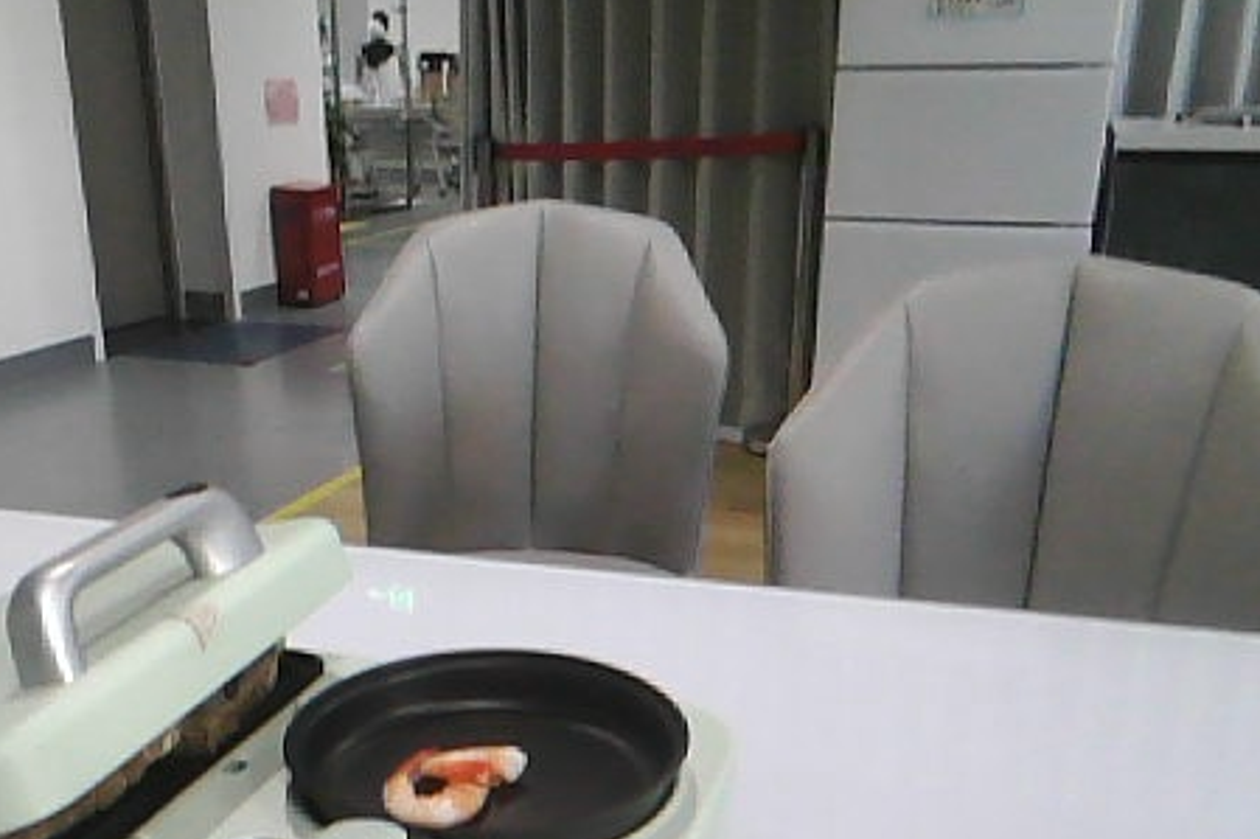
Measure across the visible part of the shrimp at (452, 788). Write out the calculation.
True size ≈ 4.8 cm
Endpoints: (382, 793), (503, 785)
Size in pixels = sqrt((503 - 382)^2 + (793 - 785)^2) = 121 px
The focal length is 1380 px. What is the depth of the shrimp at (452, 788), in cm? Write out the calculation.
Distance from the camera = focal length * true size / size in pixels = 1380 * 4.8 / 121 = 54.7 cm
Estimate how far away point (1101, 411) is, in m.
1.265
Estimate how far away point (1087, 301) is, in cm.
127.9
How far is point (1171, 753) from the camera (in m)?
0.710
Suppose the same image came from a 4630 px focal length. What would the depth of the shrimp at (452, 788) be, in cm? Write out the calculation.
Distance from the camera = focal length * true size / size in pixels = 4630 * 4.8 / 121 = 183.7 cm
